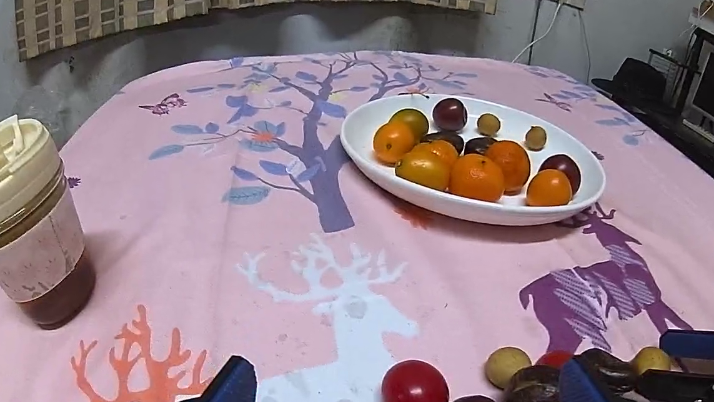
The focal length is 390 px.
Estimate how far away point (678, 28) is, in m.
1.112
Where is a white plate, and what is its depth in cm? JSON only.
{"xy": [371, 115], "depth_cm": 38.2}
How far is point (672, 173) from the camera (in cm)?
42.3
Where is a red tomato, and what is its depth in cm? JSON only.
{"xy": [416, 395], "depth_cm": 15.9}
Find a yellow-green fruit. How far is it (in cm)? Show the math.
Pixel: (503, 361)
Endpoints: (488, 380), (521, 350)
Apparent span = √((521 − 488)² + (380 − 350)²) = 45 px
Physical span ≈ 2.3 cm
Depth = focal length × physical span ÷ apparent span = 390 × 2.3 ÷ 45 = 19.9 cm
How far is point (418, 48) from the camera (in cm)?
105.2
